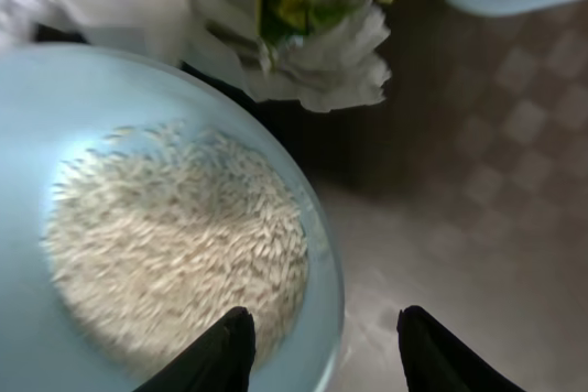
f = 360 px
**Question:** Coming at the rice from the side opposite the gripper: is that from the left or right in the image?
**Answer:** left

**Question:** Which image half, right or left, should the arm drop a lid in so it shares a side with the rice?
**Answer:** left

